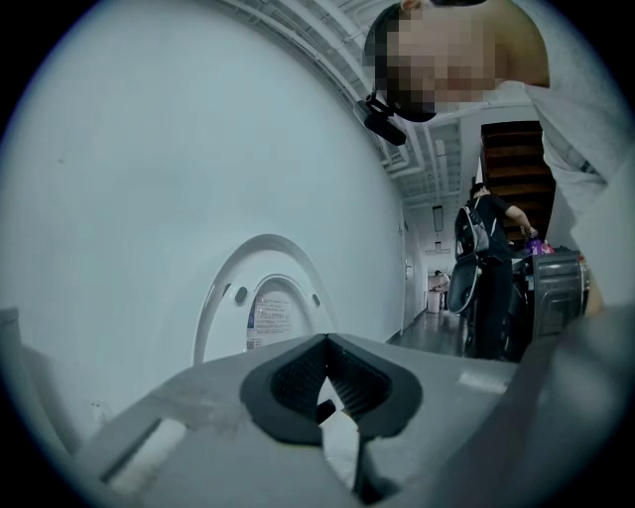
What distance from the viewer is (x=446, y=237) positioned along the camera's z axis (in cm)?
374.5

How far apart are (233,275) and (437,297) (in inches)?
231.97

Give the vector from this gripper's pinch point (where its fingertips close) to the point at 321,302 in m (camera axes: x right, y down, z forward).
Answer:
(-0.008, 0.093, 0.366)

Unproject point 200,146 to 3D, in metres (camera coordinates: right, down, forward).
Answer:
(-0.359, -0.331, 0.309)

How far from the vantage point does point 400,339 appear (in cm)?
171.4

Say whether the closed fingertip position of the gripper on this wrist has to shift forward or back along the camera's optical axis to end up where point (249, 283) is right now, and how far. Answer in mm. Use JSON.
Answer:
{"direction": "forward", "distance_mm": 211}

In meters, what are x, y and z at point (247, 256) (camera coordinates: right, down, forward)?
(-0.197, -0.002, 0.372)

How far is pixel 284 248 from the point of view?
18.62 inches

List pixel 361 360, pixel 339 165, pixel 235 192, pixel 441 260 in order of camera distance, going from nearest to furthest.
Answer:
pixel 361 360
pixel 235 192
pixel 339 165
pixel 441 260

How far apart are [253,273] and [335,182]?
72.4 centimetres

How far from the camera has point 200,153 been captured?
311mm

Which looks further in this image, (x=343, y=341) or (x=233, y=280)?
(x=233, y=280)

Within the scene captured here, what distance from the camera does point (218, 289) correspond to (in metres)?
0.262

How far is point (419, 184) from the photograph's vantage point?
2.183 metres

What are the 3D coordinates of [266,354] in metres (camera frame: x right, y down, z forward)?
(-0.031, 0.055, 0.073)

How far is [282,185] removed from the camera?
0.532 metres

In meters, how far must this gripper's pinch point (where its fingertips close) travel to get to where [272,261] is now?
0.345

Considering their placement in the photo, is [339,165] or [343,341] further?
[339,165]

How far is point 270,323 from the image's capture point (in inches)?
14.74

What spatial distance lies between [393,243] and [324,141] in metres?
1.332

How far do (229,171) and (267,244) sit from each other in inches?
10.40

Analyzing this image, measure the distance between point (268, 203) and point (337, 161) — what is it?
0.653m

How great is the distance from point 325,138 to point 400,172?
154.7 cm

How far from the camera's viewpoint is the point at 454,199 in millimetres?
2224

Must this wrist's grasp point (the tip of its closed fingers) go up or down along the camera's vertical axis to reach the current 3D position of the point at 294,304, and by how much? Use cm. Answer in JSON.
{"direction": "down", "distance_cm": 9.1}

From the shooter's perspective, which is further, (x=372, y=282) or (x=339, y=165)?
(x=372, y=282)

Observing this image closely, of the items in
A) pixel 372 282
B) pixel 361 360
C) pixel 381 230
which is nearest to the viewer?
pixel 361 360
